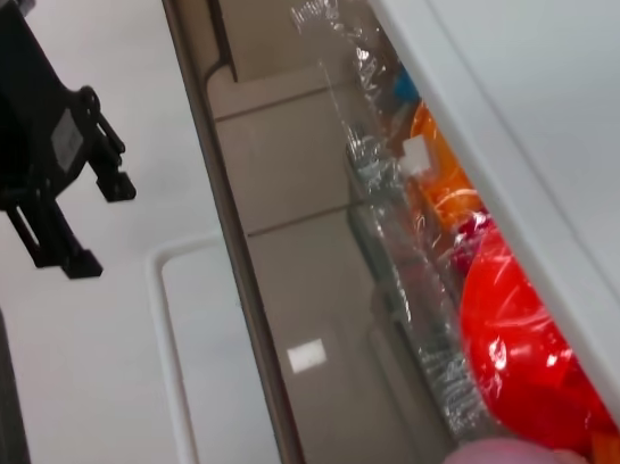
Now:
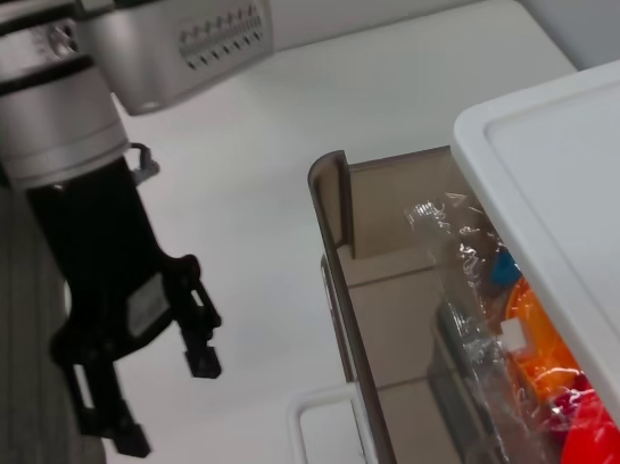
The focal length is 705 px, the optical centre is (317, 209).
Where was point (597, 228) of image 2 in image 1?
[509, 14]
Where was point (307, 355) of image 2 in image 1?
hidden
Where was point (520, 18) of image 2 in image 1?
out of view
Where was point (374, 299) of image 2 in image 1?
[265, 124]
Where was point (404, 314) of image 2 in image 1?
[299, 139]
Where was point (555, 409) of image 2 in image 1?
[459, 237]
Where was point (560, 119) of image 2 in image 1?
out of view
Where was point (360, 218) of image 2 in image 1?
[236, 25]
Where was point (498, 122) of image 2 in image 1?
out of view
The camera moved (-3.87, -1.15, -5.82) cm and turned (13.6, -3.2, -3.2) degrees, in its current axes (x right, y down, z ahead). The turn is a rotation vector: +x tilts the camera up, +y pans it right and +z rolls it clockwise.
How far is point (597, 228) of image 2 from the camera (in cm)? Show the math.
Same point in image 1: (509, 14)
Lens distortion: small
With the camera's turn undone = (509, 14) rotated by (-13.6, 3.2, 3.2) degrees = (551, 196)
Shift in x = 551 − 597 = -46 px
Pixels from centre = 551 − 317 = 234 px
Depth = (focal length × move right − pixels from centre × move ahead) / shift = (705 × (-3.87) − 234 × (-5.82)) / (-46) = (-2728.35 − (-1361.88)) / (-46) = -1366.47 / (-46) = 29.7 cm
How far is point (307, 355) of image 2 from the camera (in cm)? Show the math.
Same point in image 1: hidden, so can't triangulate
Depth by eye ≈ 57.1 cm
